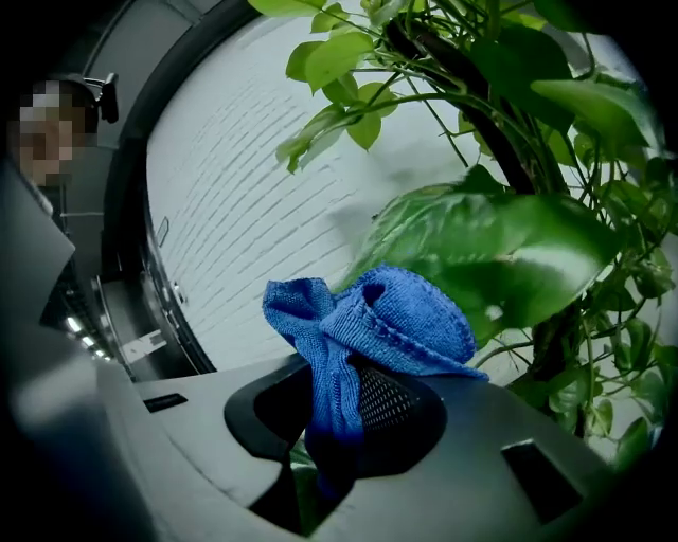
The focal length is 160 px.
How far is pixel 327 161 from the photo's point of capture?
0.517 m

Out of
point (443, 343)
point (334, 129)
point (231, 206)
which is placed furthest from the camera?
point (231, 206)

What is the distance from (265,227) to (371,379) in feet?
2.212

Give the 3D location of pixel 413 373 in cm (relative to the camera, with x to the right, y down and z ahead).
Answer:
(3.9, 5.3, 7.0)

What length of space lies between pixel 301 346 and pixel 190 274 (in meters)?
1.181

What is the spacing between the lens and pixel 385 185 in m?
0.491

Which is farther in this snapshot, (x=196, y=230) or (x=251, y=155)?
(x=196, y=230)

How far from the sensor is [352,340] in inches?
3.25

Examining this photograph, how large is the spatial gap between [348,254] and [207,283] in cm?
83.5

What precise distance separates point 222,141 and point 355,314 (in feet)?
3.487

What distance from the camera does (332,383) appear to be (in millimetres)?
84

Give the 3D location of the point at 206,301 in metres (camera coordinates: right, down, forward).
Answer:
(-0.813, 0.195, 0.818)

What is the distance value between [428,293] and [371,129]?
464mm

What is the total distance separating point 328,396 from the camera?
0.271 ft

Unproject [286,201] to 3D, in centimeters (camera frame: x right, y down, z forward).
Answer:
(-20.1, -26.3, 58.1)

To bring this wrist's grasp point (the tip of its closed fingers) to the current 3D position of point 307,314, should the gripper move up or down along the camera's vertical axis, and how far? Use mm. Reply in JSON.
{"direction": "up", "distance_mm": 24}

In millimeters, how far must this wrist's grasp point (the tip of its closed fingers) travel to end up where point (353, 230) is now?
480

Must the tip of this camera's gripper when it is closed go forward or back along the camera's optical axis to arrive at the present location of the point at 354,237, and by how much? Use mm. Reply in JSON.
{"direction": "forward", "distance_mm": 442}

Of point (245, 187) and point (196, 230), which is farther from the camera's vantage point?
point (196, 230)

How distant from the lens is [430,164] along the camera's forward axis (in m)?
0.439

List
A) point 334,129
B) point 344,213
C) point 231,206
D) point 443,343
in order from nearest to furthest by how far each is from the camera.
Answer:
point 443,343 < point 334,129 < point 344,213 < point 231,206

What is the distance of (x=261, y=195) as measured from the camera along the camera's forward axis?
60.1 cm

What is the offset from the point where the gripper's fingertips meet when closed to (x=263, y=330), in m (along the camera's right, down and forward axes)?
(-0.369, 0.254, 0.628)

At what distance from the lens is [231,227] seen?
0.667m

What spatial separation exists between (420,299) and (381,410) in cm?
6.3

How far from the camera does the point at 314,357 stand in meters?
0.089
